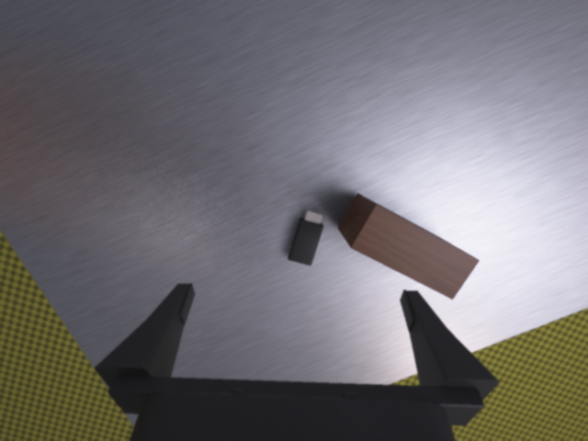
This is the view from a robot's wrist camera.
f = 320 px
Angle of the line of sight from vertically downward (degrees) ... 13
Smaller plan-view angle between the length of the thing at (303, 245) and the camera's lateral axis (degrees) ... 74
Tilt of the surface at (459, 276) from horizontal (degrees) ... 0
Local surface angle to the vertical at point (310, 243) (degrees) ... 89
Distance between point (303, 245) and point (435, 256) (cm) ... 8.7
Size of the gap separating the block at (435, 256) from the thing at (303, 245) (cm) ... 1.1
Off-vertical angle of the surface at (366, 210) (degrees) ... 0
